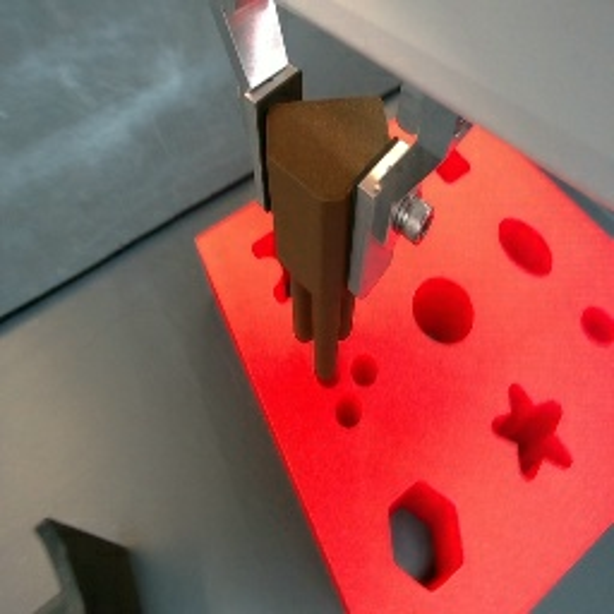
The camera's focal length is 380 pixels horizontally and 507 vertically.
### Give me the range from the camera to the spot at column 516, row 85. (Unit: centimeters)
6.3 cm

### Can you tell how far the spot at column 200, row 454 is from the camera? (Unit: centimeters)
24.3 cm

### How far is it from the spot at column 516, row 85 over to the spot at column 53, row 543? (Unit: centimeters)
20.4 cm

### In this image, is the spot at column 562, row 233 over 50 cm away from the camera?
No

